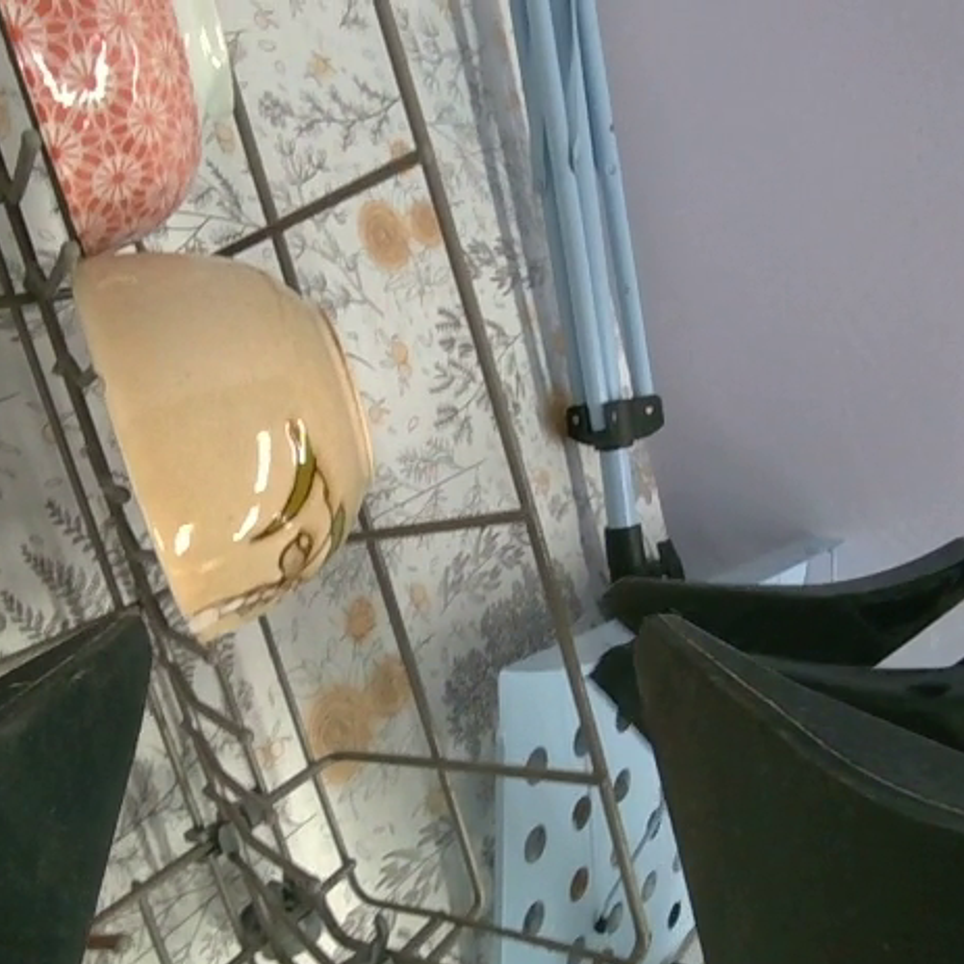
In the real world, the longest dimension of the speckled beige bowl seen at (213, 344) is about 10 centimeters.
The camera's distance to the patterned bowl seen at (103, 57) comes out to 22 centimeters.
